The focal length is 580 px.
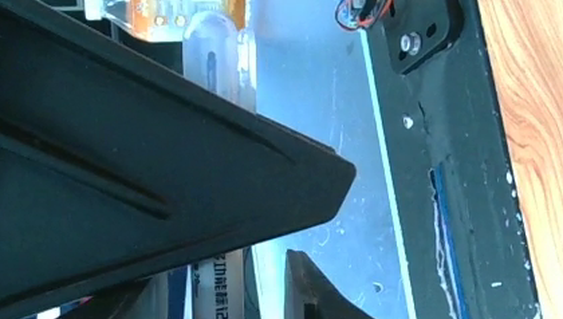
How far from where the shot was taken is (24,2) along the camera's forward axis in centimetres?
9.5

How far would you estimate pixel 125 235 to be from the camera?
10.7 centimetres

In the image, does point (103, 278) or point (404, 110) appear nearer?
point (103, 278)

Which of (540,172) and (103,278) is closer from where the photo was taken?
(103,278)

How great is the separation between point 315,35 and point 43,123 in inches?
17.82

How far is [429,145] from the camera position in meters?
0.366

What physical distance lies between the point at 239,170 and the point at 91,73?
3.2cm

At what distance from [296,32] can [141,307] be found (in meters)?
0.501

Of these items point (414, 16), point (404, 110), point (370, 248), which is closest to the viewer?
point (414, 16)

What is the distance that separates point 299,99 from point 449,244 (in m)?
0.277

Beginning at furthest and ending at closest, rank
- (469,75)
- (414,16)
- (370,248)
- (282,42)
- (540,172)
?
(282,42) → (370,248) → (414,16) → (469,75) → (540,172)

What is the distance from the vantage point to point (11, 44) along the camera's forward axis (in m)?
0.099

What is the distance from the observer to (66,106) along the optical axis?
0.102 metres

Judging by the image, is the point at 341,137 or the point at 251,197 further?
the point at 341,137

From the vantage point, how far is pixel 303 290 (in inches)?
4.23

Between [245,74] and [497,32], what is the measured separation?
0.221 m

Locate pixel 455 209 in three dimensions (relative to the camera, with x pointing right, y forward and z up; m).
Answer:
(0.103, 0.347, -0.030)

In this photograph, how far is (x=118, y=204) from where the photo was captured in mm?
106

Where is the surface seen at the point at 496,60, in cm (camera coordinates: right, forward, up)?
(11.0, 30.5, 5.0)

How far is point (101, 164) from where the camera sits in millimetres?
104

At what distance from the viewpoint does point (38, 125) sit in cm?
10.1

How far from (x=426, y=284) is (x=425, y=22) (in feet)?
0.545

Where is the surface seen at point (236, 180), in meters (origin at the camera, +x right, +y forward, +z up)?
(-0.009, 0.111, -0.004)
